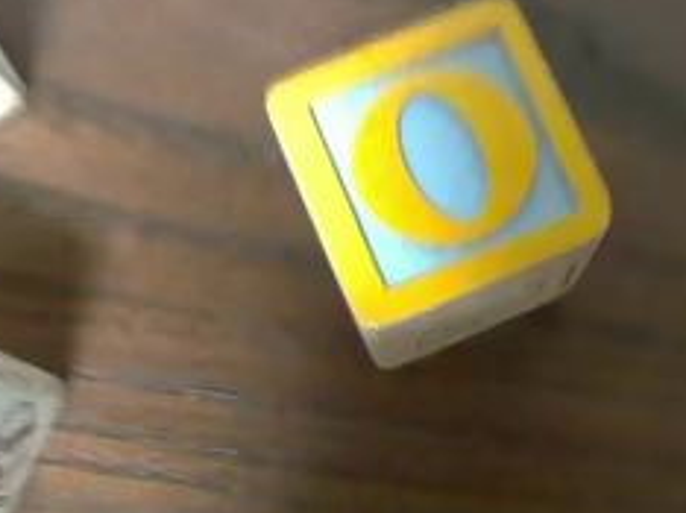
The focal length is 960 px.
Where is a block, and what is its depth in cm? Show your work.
Location: (447, 177)
Opposite edges: (319, 232), (572, 121)
Span in pixels = √((572 - 319)² + (232 - 121)²) = 276 px
Physical span ≈ 2.9 cm
Distance from the camera = focal length × physical span / span in pixels = 960 × 2.9 / 276 = 10.1 cm
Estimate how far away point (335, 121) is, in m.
0.10
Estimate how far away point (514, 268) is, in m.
0.10
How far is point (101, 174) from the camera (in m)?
0.13
